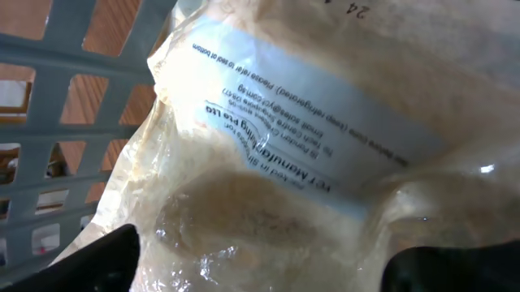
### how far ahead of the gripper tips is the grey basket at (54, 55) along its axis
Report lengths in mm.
25 mm

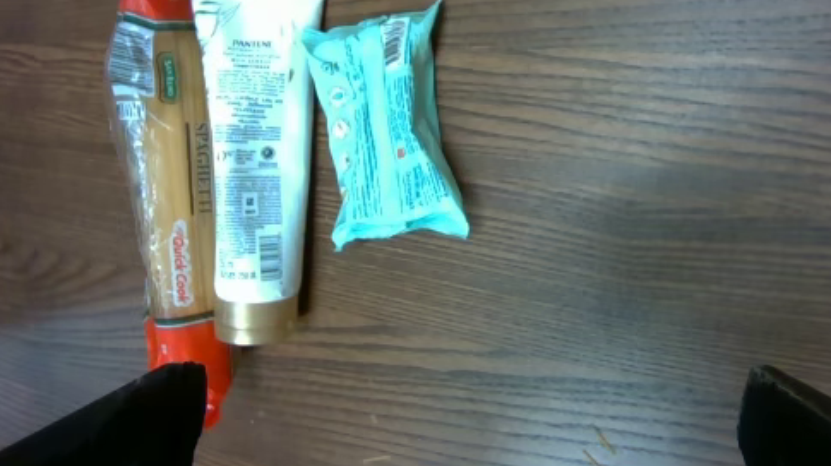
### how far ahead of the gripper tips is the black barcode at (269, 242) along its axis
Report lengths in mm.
205 mm

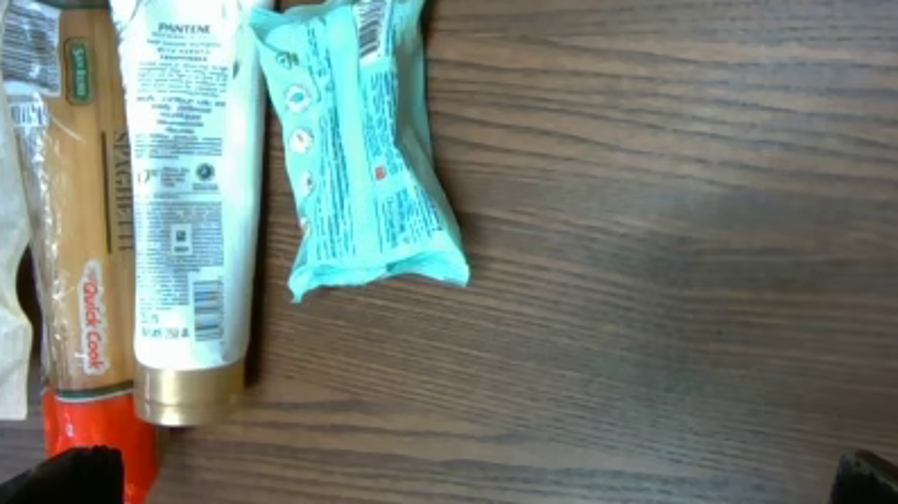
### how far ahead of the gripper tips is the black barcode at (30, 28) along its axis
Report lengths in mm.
244 mm

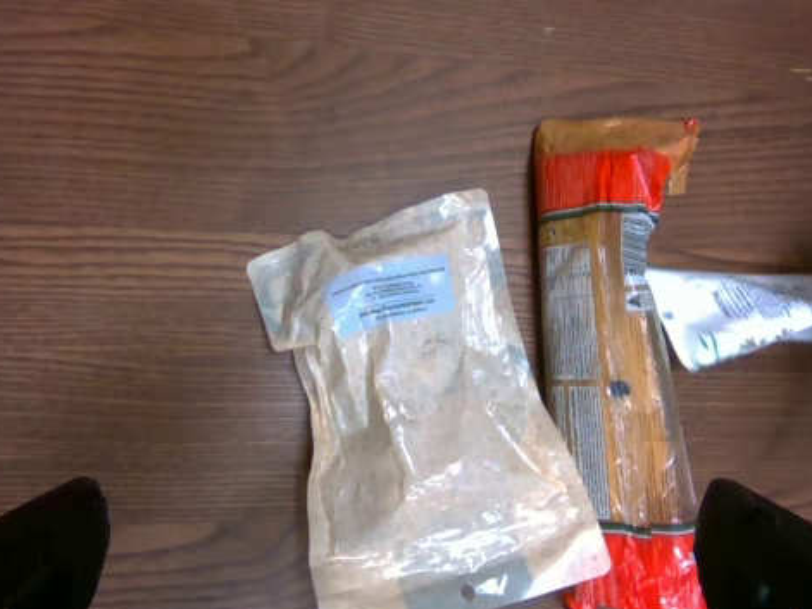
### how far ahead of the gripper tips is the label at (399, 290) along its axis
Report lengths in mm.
211 mm

